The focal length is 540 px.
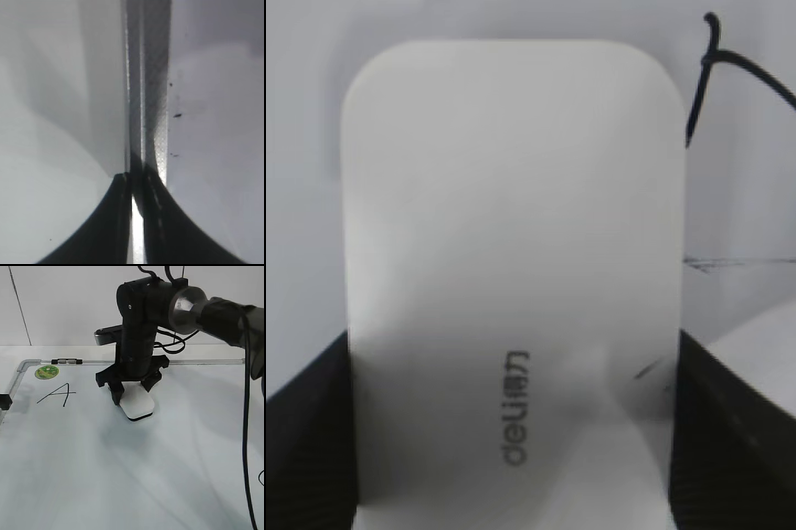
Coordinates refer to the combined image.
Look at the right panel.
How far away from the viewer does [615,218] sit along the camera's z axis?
0.10m

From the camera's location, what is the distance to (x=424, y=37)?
0.12 m

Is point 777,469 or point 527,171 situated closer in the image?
point 777,469

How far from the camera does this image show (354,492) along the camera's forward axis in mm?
103

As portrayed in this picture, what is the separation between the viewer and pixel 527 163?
0.10 m

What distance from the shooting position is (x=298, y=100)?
11.8cm

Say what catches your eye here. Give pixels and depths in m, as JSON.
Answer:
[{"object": "eraser", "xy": [514, 198], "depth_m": 0.096}]

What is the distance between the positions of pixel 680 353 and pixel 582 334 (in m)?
0.02

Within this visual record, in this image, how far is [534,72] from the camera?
0.09 meters

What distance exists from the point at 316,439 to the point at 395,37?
0.08 m

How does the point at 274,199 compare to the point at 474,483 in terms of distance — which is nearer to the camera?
the point at 474,483

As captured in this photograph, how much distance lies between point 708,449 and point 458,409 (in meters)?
0.04

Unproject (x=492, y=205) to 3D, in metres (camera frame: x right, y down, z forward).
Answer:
(-0.007, -0.011, 0.096)

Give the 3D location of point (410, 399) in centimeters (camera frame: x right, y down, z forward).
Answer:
(-2.2, 2.5, 10.1)

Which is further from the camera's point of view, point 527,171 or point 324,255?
point 324,255

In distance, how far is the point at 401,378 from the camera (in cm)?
10.1

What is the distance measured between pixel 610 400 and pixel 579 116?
0.05m

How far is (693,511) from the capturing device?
96 mm
